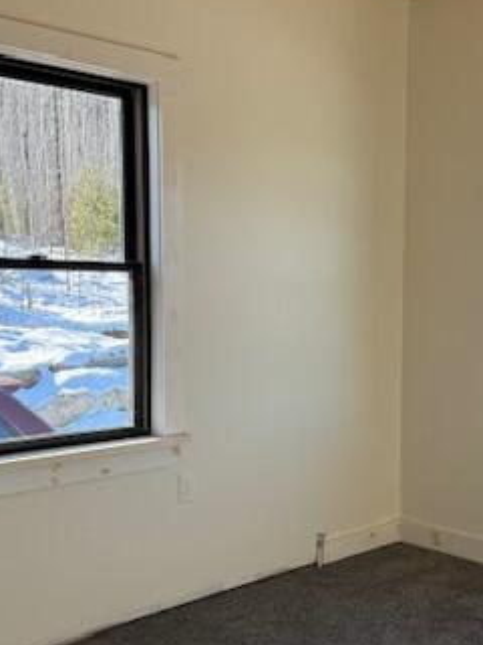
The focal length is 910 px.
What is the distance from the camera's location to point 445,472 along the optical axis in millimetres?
4537

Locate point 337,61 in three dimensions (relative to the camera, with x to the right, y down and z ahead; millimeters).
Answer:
(455, -1228, 4335)

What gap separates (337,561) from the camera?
4.36m

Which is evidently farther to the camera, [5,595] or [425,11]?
[425,11]

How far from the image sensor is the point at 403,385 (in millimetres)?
4730

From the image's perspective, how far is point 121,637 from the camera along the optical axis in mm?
3462

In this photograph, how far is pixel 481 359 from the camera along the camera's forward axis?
4354 millimetres

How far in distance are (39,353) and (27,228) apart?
46 cm

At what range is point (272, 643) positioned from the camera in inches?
133

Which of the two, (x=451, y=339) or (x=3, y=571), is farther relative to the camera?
(x=451, y=339)

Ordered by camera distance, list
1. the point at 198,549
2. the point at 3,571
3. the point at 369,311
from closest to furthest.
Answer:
the point at 3,571, the point at 198,549, the point at 369,311

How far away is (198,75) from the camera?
378cm

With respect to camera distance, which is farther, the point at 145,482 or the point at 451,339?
the point at 451,339

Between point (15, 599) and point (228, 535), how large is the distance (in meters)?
1.02

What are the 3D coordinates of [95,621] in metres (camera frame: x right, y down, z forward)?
(-0.56, 1.15, 3.51)

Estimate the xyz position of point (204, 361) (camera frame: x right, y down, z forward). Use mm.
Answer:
(-154, 167, 3849)

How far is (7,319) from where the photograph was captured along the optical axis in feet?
10.9

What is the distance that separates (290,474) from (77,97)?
6.22ft

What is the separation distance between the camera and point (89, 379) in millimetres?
3599

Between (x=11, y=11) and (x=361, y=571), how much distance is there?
2.80m

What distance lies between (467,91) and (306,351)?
1488 millimetres

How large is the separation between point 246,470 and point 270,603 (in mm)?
583

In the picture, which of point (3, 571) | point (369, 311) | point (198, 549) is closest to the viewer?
point (3, 571)
